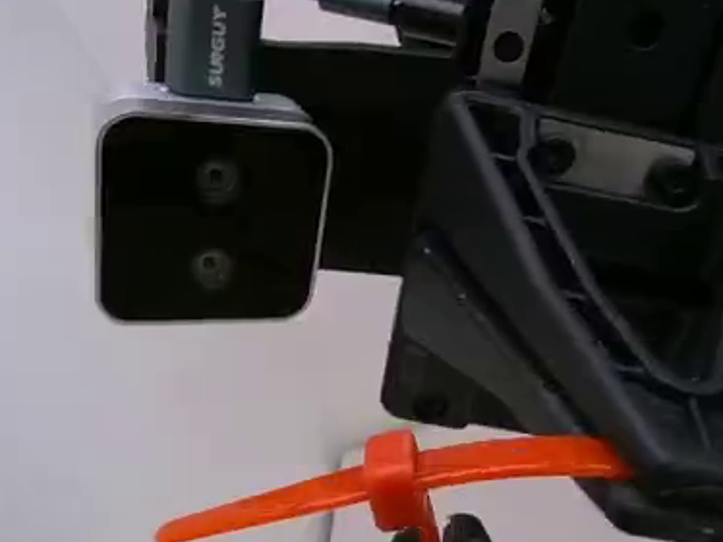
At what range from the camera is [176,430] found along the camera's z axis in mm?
717

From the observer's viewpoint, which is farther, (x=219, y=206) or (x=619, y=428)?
(x=219, y=206)

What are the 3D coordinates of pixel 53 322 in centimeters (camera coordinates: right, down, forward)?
(-24.2, 4.1, 62.1)

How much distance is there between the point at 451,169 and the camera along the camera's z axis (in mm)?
125

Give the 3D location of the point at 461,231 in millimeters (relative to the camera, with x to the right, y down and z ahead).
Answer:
(16, -6, 121)

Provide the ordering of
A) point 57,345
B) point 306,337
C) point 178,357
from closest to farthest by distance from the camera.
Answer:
point 57,345, point 178,357, point 306,337

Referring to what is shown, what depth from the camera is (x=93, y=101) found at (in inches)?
32.63

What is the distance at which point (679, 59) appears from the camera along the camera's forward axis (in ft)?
0.444

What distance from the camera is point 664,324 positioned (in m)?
0.124

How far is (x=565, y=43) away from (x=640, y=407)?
0.273ft

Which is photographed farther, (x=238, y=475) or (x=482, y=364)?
(x=238, y=475)

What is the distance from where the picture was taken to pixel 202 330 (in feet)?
2.764

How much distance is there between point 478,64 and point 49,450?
19.93 inches

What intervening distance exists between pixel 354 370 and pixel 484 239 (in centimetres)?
89.8

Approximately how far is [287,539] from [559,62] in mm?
763

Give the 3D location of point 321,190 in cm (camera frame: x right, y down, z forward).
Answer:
(-0.7, -1.5, 14.7)

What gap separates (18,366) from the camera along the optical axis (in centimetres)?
56.6

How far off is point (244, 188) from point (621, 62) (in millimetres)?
74

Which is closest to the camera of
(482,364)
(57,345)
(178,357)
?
(482,364)

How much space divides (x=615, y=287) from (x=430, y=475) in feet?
0.212

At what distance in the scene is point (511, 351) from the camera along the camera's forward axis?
10.3cm

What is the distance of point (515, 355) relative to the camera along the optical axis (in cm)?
10.2

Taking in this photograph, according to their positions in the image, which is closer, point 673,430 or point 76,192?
point 673,430
